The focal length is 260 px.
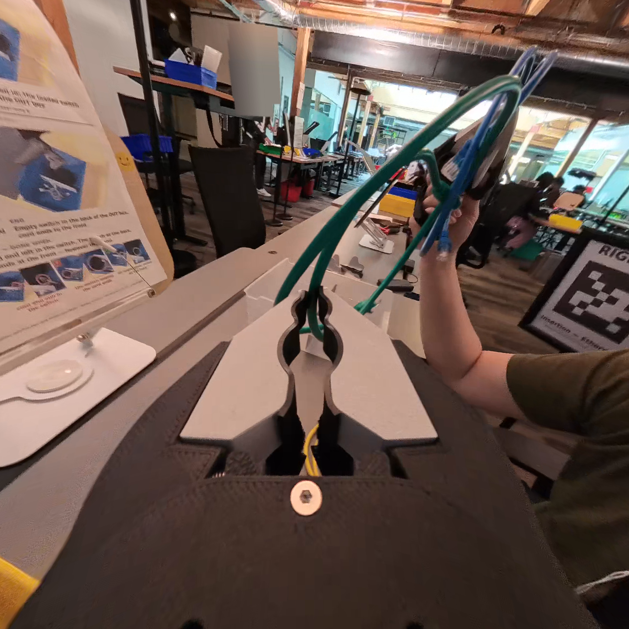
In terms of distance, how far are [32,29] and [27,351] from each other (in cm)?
33.6

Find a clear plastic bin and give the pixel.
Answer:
(265, 296)

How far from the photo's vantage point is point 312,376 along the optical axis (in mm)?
498

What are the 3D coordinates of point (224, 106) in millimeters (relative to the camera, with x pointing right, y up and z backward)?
(-740, 1715, -2181)

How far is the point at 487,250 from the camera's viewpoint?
2121 millimetres

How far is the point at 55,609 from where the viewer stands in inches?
1.59

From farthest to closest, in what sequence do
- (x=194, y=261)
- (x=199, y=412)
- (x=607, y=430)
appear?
(x=194, y=261)
(x=607, y=430)
(x=199, y=412)

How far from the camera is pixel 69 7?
327.0cm

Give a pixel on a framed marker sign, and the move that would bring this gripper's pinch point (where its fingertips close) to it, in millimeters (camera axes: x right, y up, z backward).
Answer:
(585,299), offset (692, 24, -521)

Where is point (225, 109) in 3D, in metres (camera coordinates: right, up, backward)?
(-0.735, 1.690, -2.181)

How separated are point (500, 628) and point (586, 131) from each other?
763.5 cm

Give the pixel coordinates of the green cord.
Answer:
[343, 224]

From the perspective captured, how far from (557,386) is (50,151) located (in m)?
0.682

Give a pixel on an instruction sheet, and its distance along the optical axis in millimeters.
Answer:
[68,204], 301 millimeters

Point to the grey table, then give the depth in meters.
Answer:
[204, 306], 0.614 meters

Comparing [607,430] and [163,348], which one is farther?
[163,348]

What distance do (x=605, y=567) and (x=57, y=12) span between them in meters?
3.529

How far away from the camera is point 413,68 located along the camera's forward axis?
4.910 m

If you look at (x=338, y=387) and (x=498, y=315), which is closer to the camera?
(x=338, y=387)

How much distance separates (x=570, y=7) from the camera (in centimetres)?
389.7

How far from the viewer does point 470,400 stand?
468mm

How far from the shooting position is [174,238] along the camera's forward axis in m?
2.562
